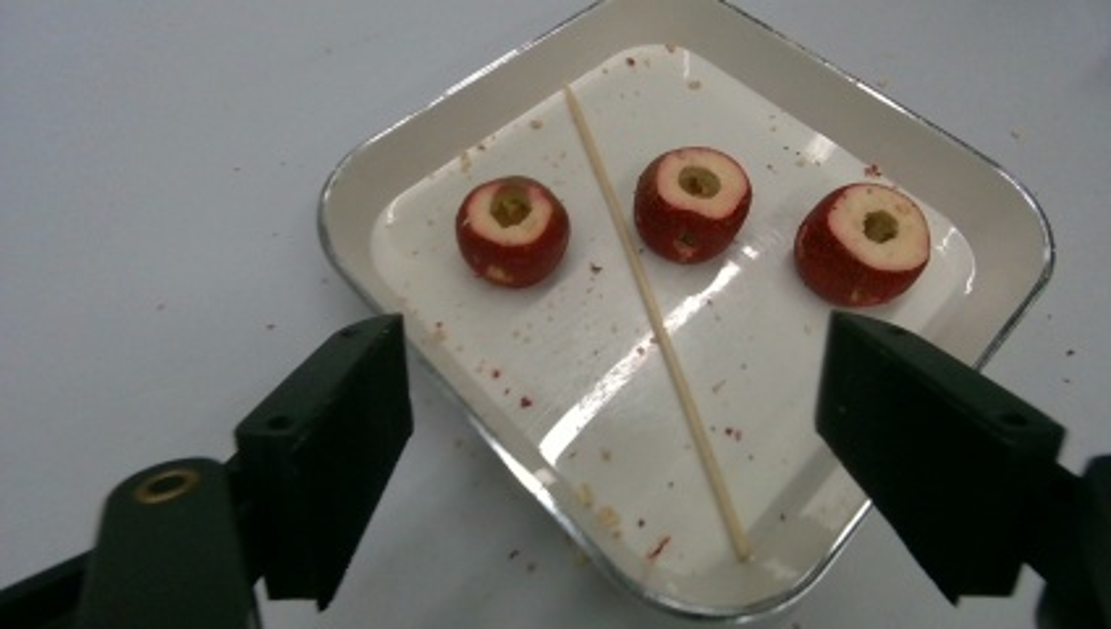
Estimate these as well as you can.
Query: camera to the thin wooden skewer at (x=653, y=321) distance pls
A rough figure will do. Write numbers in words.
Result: Fifteen centimetres
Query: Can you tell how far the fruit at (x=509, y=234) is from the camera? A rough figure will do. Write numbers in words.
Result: Fourteen centimetres
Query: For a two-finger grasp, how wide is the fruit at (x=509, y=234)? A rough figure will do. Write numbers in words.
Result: Three centimetres
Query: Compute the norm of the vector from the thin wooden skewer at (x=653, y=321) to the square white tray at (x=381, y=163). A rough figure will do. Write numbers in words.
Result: Nine centimetres
